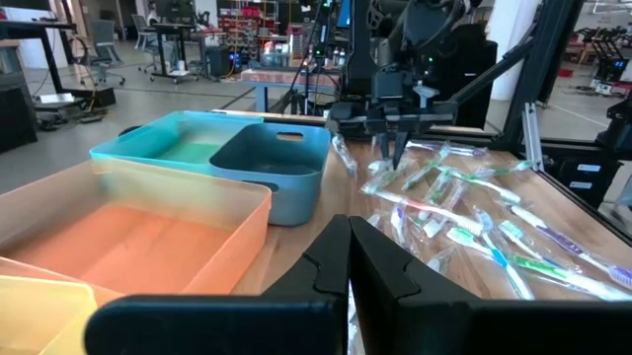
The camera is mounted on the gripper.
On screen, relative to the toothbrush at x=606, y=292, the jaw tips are higher.
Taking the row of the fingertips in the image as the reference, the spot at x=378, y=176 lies above it.
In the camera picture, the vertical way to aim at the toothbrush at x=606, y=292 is down.
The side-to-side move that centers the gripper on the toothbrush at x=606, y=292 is 27 centimetres right.
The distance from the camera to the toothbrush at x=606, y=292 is 31 centimetres.
